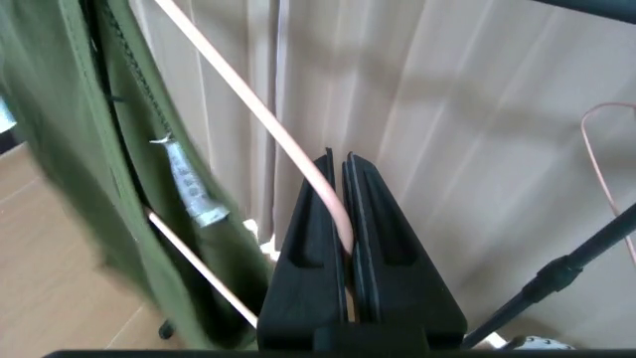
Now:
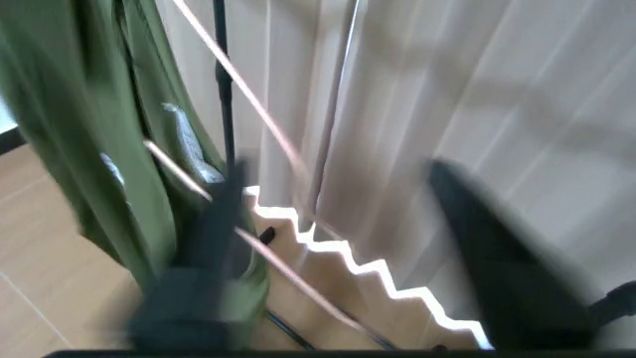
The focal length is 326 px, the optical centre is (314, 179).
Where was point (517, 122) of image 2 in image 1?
[449, 114]
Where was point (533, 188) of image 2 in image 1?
[473, 175]
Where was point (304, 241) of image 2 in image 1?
[267, 251]
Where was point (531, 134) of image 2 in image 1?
[463, 124]
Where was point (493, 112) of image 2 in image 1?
[425, 107]
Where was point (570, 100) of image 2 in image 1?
[493, 89]
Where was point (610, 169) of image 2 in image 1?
[537, 150]
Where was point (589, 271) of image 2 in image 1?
[534, 247]
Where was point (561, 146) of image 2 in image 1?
[492, 133]
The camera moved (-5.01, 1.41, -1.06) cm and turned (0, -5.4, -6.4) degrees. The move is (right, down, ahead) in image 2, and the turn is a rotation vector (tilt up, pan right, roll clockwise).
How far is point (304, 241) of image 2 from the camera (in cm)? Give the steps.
Same point in image 1: (267, 251)
Lens distortion: small
With the camera's turn undone = (267, 251) rotated by (0, 5.4, 6.4) degrees = (290, 246)
Shift in x = 290 - 304 = -14 px
Pixels from centre = 290 - 314 = -24 px
Depth = (focal length * move right - pixels from centre * move ahead) / shift = (326 * (-5.01) - (-24) * (-1.06)) / (-14) = (-1633.26 - 25.44) / (-14) = -1658.7 / (-14) = 118.5 cm
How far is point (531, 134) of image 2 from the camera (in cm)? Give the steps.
Same point in image 1: (463, 124)
Lens distortion: small
With the camera's turn undone = (463, 124) rotated by (0, 5.4, 6.4) degrees = (507, 141)
Shift in x = 507 - 531 = -24 px
Pixels from centre = 507 - 314 = 193 px
Depth = (focal length * move right - pixels from centre * move ahead) / shift = (326 * (-5.01) - 193 * (-1.06)) / (-24) = (-1633.26 - (-204.58)) / (-24) = -1428.68 / (-24) = 59.5 cm
